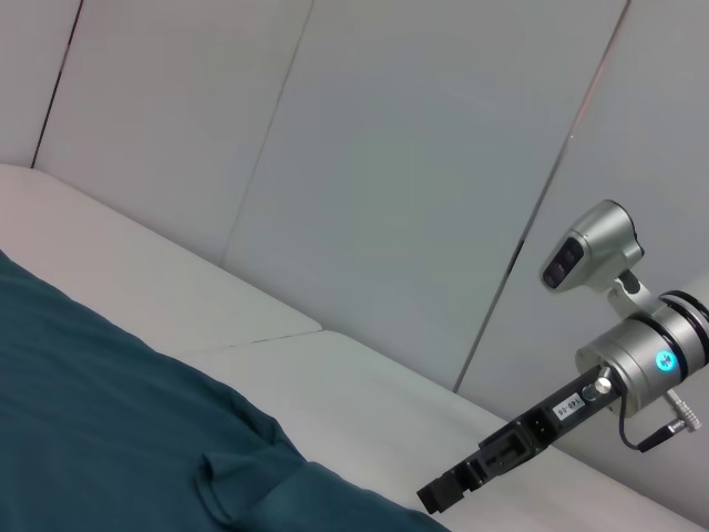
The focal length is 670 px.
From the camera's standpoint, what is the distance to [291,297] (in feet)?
3.09

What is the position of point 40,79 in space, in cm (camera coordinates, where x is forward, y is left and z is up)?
(107.1, 48.2, 30.1)

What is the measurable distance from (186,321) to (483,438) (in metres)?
0.34

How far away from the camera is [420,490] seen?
508 mm

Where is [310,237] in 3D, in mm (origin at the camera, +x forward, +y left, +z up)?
(929, 51, 45)

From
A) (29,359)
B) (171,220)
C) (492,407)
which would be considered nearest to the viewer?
(29,359)

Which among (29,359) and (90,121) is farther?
(90,121)

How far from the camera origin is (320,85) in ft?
3.02

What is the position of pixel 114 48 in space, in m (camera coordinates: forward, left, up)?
(1.058, 0.361, 0.346)

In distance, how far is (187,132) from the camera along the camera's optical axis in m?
1.01

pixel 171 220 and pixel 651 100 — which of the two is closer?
pixel 651 100

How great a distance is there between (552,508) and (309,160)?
538 millimetres

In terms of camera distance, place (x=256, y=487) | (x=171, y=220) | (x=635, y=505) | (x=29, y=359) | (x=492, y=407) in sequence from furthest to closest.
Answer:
(x=171, y=220)
(x=492, y=407)
(x=635, y=505)
(x=29, y=359)
(x=256, y=487)

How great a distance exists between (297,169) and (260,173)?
59 millimetres

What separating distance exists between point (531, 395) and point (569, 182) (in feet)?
0.84

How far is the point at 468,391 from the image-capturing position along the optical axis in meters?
0.84

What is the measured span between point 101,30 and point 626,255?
34.56 inches

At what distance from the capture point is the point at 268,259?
37.65 inches

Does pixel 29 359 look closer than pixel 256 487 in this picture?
No

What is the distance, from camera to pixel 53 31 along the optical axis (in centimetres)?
105.6

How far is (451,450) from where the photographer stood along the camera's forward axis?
0.66 m

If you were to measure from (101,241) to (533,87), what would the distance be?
569 millimetres

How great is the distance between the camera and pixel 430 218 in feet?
2.82
